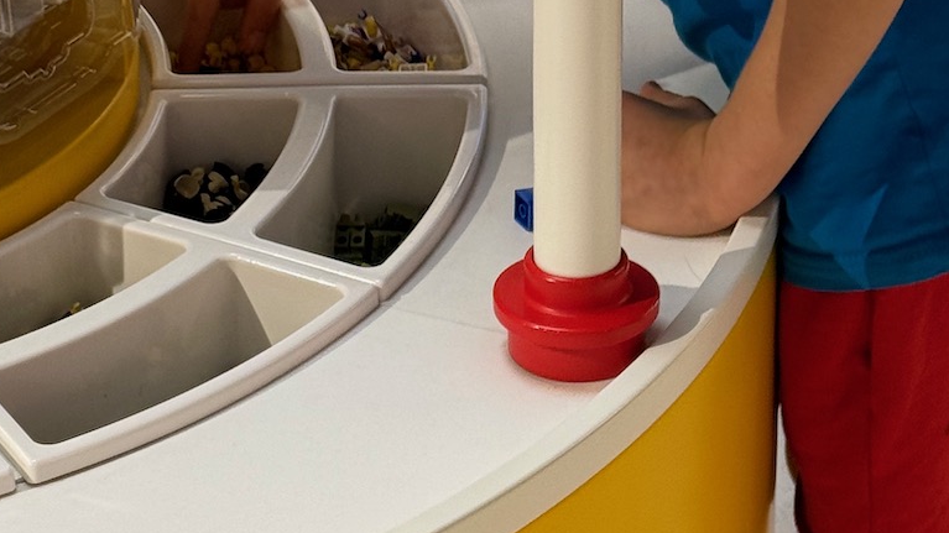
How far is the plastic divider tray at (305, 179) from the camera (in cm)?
149.8
